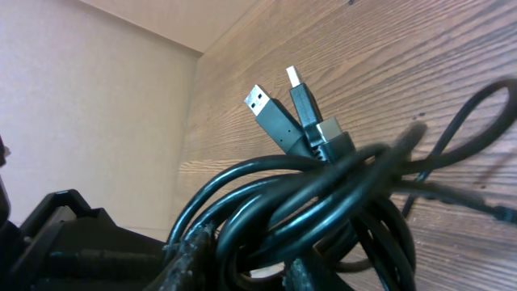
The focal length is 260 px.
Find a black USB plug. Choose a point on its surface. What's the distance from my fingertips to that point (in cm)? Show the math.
Where the fingertips would meet: at (255, 240), depth ~ 9.5 cm
Black USB plug: at (275, 120), depth ~ 11.0 cm
Ahead = object depth - fingertip depth = 11.0 - 9.5 = 1.5 cm
Right of the fingertips ~ 0.8 cm
Down from the fingertips ~ -4.5 cm
Distance = sqrt(ahead**2 + right**2 + down**2) = sqrt(1.5**2 + 0.8**2 + (-4.5)**2) = 4.8 cm
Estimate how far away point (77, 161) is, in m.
0.764
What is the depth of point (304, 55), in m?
0.423
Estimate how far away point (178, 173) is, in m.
0.873
